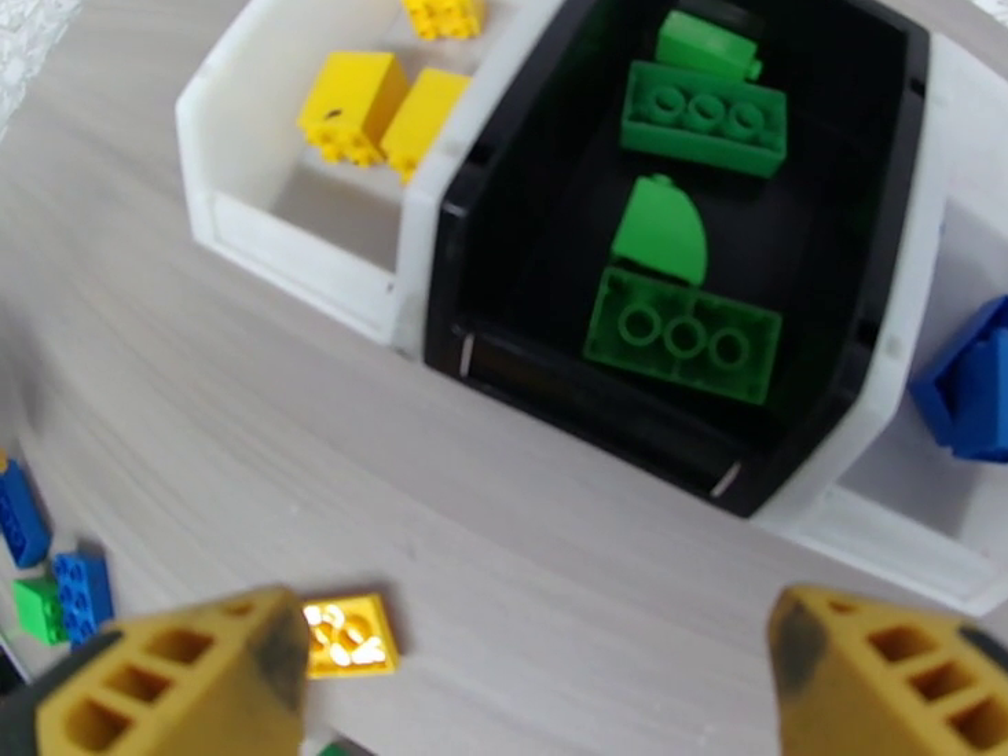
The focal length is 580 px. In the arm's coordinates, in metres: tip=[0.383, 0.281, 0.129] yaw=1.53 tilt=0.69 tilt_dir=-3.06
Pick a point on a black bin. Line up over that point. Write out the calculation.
Black bin: pixel (461, 182)
Going straight down, the gripper lands at: (586, 540)
Error right in the image ≈ -0.028 m
Error up in the image ≈ 0.101 m
Image right, in the arm's axes = (cos(yaw), sin(yaw)) = (cos(1.53), sin(1.53)) = (0.041, 0.999)
Image up, in the arm's axes = (-sin(yaw), cos(yaw)) = (-0.999, 0.041)
Move = error right · image right + error up · image up = -0.028 · (0.041, 0.999) + 0.101 · (-0.999, 0.041) = (-0.102, -0.024) m
Target = tip + move = (0.383, 0.281) + (-0.102, -0.024) = (0.281, 0.257) m
Distance to move = √((-0.102)² + (-0.024)²) = 0.105 m
Lined up before the move (within 0.02 m)? 0.105 ≥ 0.02, so no
